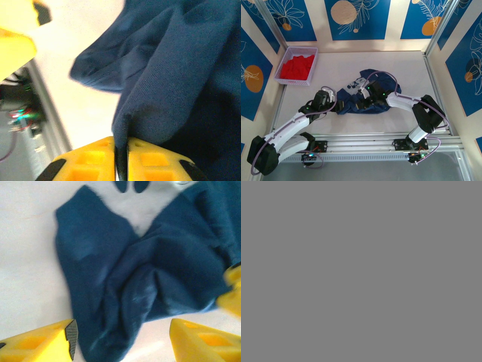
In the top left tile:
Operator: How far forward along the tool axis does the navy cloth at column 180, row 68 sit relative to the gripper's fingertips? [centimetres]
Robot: 1.6 centimeters
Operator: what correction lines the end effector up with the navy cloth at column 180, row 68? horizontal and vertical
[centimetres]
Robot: 3.5 centimeters right; 4.5 centimeters up
